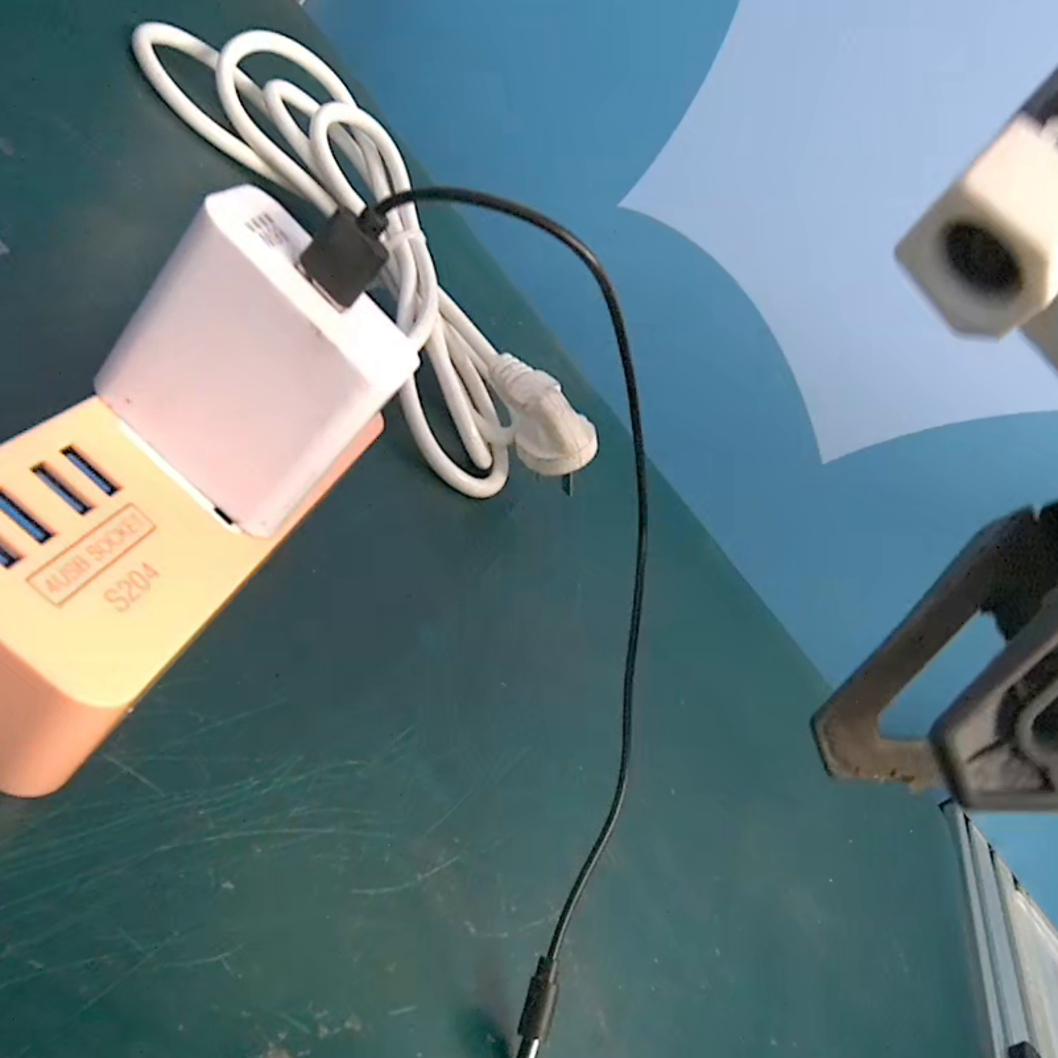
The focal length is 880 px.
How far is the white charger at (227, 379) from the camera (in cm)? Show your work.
Physical span ≈ 5.0 cm
Edge pixels: (157, 455), (314, 287)
Span in the image = √((314 - 157)² + (455 - 287)²) = 230 px
Distance from the camera = focal length × physical span / span in the image = 880 × 5.0 / 230 = 19.1 cm
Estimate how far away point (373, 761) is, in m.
0.233
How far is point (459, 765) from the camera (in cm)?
25.6
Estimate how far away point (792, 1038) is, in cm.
31.0
